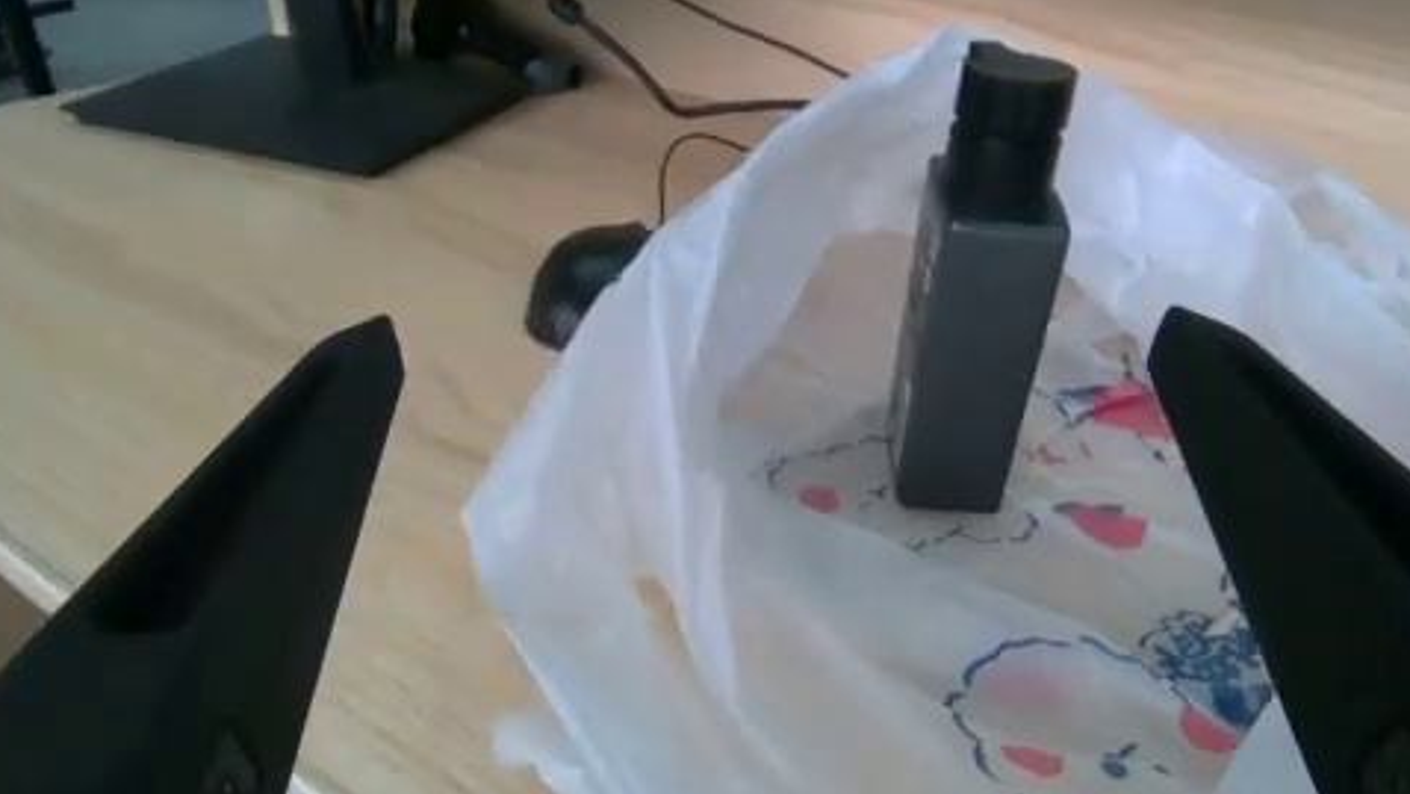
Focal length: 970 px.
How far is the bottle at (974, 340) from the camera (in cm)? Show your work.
Physical span ≈ 13.8 cm
Edges: (947, 508), (1022, 54)
Span in the image = √((1022 - 947)² + (508 - 54)²) = 460 px
Distance = focal length · physical span / span in the image = 970 · 13.8 / 460 = 29.1 cm
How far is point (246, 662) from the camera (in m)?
0.082
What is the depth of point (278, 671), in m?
0.087
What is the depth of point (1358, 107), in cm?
47.3
